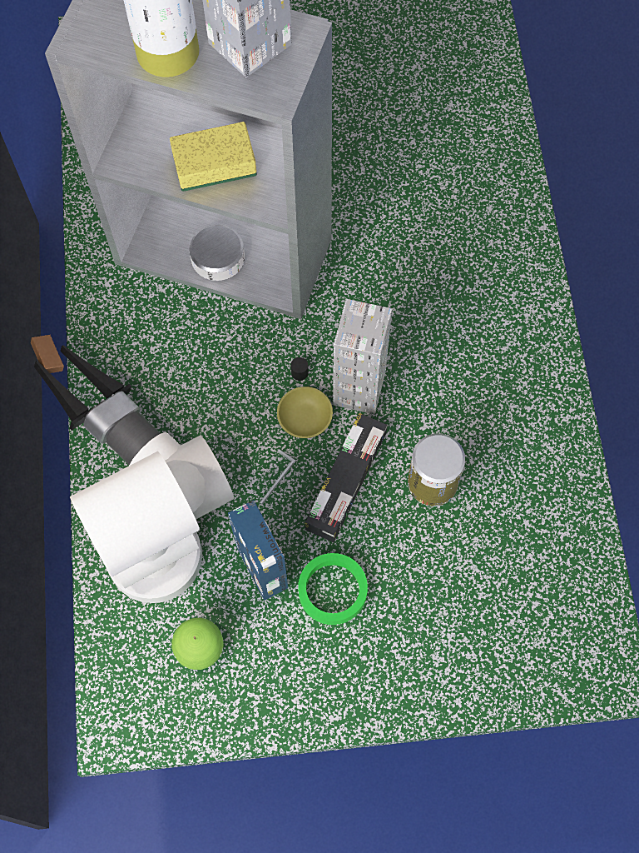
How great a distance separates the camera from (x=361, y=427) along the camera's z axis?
5.753ft

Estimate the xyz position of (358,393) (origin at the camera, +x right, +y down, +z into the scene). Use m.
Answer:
(0.057, -0.048, 1.744)

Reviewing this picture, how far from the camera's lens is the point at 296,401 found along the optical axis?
1.803 m

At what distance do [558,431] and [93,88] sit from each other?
2.716ft

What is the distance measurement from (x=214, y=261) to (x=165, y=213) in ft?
0.469

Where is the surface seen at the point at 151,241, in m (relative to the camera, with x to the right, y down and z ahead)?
(-0.268, -0.295, 1.903)

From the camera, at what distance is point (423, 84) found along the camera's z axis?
2.030 meters

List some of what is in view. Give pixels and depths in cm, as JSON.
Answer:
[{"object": "hex key", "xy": [280, 476], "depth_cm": 176.1}, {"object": "can", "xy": [436, 469], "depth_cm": 165.1}]

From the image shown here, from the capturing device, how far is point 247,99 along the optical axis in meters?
1.406

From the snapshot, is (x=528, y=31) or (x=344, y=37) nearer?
(x=344, y=37)

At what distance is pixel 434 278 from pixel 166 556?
2.092 ft

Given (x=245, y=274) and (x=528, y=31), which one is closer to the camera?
(x=245, y=274)

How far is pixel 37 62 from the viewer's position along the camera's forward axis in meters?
2.877

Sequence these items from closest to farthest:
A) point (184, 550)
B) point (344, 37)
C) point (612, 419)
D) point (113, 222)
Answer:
point (184, 550) < point (113, 222) < point (344, 37) < point (612, 419)

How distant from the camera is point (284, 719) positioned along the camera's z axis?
1.634 meters

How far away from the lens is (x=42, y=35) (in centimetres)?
290.8

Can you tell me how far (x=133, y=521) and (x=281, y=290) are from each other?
0.650m

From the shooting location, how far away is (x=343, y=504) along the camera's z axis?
5.608 ft
